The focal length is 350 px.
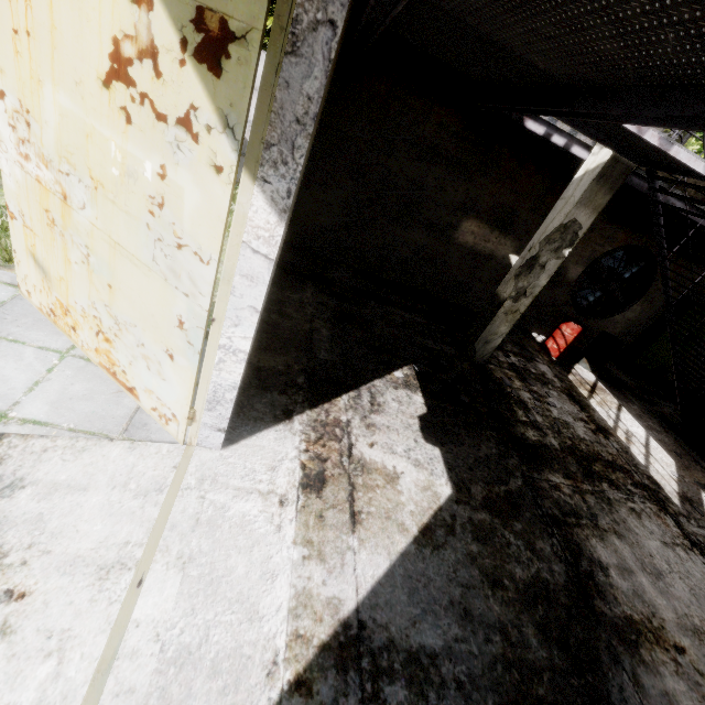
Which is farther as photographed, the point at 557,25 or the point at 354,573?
the point at 354,573

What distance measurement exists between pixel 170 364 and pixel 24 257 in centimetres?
227

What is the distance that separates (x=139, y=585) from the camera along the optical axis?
95.7 inches

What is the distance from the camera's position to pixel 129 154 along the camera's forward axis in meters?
2.40

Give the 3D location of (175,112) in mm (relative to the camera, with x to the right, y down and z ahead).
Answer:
(-1047, -1419, 2088)

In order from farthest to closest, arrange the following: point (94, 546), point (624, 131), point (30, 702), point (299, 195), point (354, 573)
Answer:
point (299, 195) → point (624, 131) → point (354, 573) → point (94, 546) → point (30, 702)

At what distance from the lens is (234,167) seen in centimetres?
201

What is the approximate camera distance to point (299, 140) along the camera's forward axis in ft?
6.48

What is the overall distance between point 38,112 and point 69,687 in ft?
12.9

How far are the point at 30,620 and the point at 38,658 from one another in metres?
0.24

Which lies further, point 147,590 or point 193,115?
point 147,590

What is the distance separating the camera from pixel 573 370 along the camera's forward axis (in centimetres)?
920

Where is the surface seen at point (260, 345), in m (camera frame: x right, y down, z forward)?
(-1.31, -0.10, 5.03)

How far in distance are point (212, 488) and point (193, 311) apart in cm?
163

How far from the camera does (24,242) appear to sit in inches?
141

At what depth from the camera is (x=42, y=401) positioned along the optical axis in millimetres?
3611

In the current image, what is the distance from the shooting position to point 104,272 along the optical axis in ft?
9.96

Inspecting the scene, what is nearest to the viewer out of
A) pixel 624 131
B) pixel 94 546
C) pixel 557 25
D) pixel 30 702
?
pixel 30 702

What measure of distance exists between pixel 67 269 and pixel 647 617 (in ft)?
23.1

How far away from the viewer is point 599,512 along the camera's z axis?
5027 mm

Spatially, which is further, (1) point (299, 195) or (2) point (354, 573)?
(1) point (299, 195)

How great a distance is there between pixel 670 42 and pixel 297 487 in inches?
162

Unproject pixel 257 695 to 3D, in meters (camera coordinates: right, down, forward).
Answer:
(-0.61, 2.19, 2.25)
